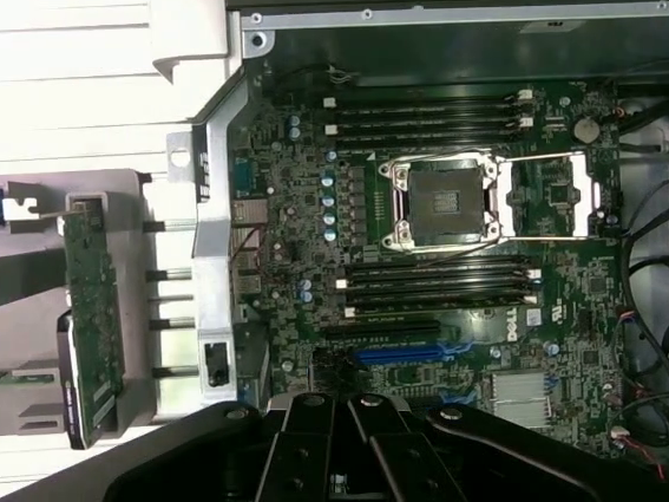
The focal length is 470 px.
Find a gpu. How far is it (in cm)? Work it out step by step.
Position in the image: (92, 313)
Opposite edges: (81, 198), (96, 441)
Apparent size = √((96 − 81)² + (441 − 198)²) = 243 px
True size ≈ 16.7 cm
Distance from the camera = focal length × true size ÷ apparent size = 470 × 16.7 ÷ 243 = 32.3 cm
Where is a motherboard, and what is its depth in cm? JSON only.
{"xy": [290, 207], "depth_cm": 35.8}
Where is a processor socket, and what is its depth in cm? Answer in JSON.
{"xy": [448, 201], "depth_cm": 36.0}
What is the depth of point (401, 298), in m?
0.360
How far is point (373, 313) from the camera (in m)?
0.357
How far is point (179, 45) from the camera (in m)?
0.206
